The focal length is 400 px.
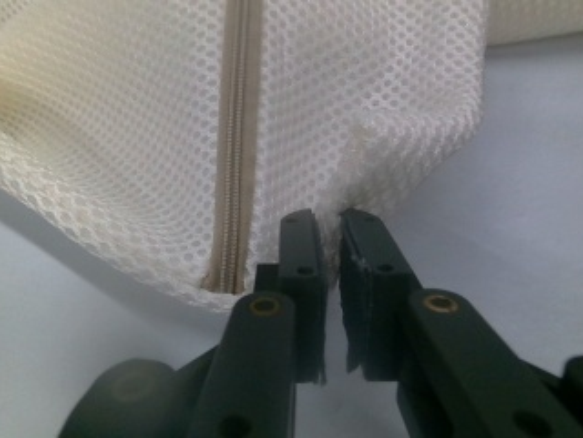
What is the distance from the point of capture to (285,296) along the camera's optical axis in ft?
0.24

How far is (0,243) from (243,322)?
0.15 metres

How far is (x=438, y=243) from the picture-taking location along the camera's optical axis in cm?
13.5

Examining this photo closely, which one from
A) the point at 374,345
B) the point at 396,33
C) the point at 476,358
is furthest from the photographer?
the point at 396,33

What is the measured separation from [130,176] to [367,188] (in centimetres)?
10.0

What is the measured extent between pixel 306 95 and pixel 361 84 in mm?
18

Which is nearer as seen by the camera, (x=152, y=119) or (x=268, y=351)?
(x=268, y=351)

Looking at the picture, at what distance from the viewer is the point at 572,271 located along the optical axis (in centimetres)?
12.9

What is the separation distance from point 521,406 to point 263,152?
9.8 cm

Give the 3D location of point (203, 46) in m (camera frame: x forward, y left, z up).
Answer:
(0.134, 0.030, 0.059)

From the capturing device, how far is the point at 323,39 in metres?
0.12

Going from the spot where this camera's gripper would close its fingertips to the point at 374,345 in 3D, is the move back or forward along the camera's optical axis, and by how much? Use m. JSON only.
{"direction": "back", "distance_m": 0.036}

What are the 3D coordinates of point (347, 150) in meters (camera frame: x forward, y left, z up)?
(0.120, -0.017, 0.021)

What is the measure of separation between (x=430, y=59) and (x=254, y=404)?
0.11m

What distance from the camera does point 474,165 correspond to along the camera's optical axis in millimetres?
146

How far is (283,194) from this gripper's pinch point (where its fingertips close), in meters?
0.02

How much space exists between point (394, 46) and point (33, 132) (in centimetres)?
16.0

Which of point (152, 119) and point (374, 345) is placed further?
point (152, 119)

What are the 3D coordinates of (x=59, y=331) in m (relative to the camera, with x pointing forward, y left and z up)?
(0.143, 0.084, -0.041)

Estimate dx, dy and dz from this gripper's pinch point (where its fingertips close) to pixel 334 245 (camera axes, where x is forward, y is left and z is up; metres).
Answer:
(0.002, -0.003, -0.001)

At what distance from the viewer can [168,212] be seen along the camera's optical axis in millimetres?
143

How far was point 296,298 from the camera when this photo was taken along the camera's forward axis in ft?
0.26

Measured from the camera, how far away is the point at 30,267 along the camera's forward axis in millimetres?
156

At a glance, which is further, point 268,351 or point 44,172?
point 44,172

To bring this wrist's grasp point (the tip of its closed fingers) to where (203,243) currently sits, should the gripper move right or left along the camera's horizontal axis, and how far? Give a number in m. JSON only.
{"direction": "left", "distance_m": 0.038}

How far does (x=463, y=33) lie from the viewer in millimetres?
122

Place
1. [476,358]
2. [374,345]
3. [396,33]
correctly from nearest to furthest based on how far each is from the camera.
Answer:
[476,358] → [374,345] → [396,33]
